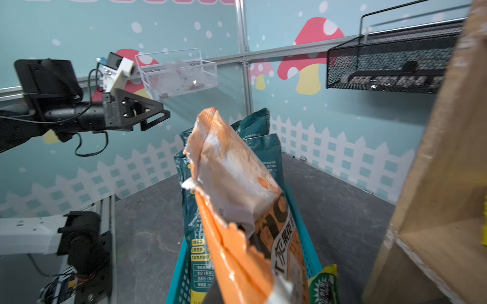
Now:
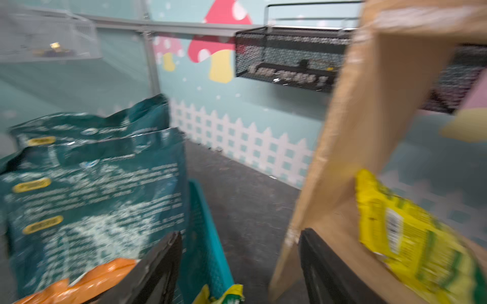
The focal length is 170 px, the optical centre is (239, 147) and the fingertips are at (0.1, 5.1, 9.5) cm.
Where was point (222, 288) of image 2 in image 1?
[311, 274]
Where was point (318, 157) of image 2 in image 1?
[422, 154]
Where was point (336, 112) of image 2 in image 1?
[441, 111]
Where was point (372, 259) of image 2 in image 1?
out of view
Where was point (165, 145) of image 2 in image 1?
[267, 146]
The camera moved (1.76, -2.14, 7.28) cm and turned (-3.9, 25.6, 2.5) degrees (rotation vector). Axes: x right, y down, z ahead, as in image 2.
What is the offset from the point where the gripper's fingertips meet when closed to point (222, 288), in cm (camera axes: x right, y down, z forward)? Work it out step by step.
In image 1: (311, 274)
Lens distortion: small
Without the rotation = (311, 274) rotated by (3.9, -25.6, -2.5) degrees = (234, 246)
Parallax in y = 246 − 288 = -42 px
Pixels from centre = 246 − 147 = 99 px
Depth = (focal length × move down − pixels from centre × move ahead) / parallax = (170 × (-2.14) − 99 × 7.28) / (-42) = (-363.8 − 720.72) / (-42) = -1084.52 / (-42) = 25.8 cm
Right of the camera ≈ -2.6 cm
Down from the camera ≈ 20.0 cm
From the fingertips = (right, down, depth) − fingertips = (-2.6, 20.0, 25.8) − (0.1, 5.1, 9.5) = (-2.7, 14.9, 16.3) cm
Would closing now pinch that exact spot? no
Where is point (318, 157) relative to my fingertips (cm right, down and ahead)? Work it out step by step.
In image 1: (422, 154)
Lens distortion: small, but non-square pixels can throw off triangulation
Depth by eye ≈ 16.0 cm
Right of the camera = (x − centre x) × depth / focal length = (318 − 239) × 16.0 / 170 = 7.4 cm
Down from the camera = (y − centre y) × depth / focal length = (157 − 147) × 16.0 / 170 = 0.9 cm
From the fingertips = (right, down, depth) − fingertips = (7.4, 0.9, 16.0) − (0.1, 5.1, 9.5) = (7.3, -4.2, 6.5) cm
Would closing now pinch that exact spot? no
